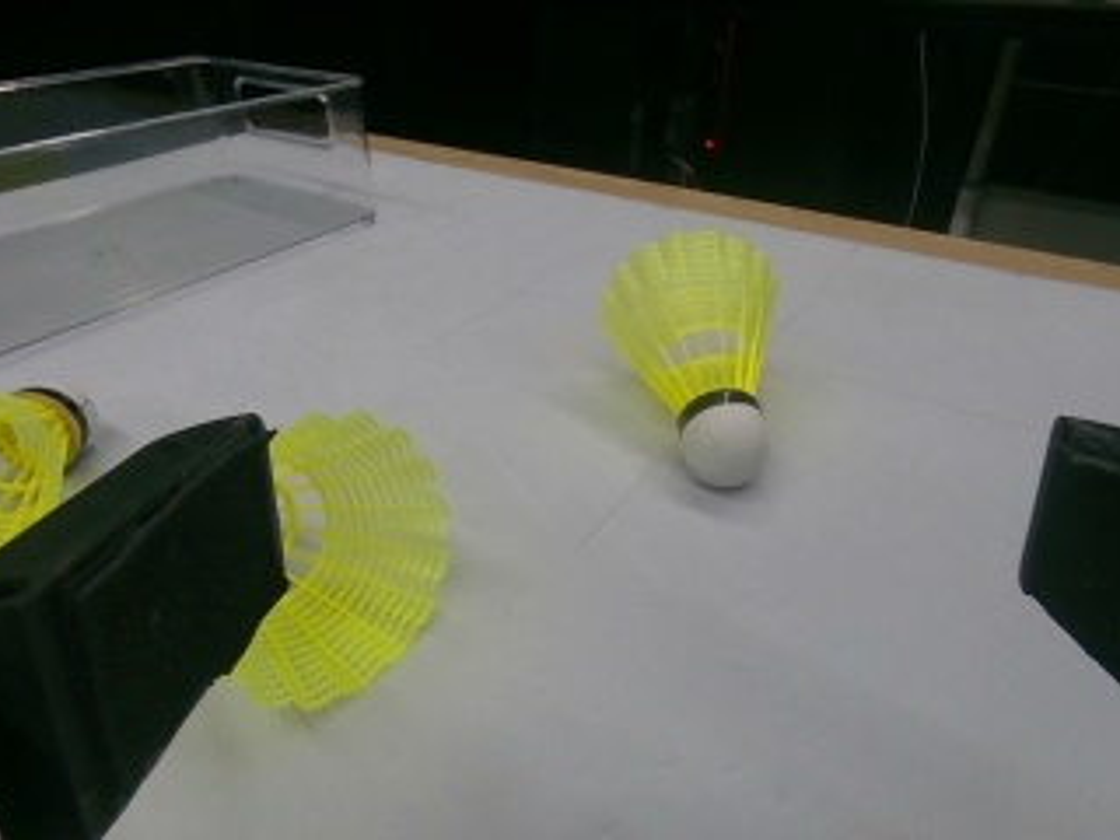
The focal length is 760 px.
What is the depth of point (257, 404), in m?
0.279
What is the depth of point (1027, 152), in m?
1.445
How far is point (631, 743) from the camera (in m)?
0.167
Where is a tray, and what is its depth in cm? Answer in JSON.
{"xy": [61, 194], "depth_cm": 29.9}
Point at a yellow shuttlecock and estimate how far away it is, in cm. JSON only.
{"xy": [694, 288], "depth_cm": 25.2}
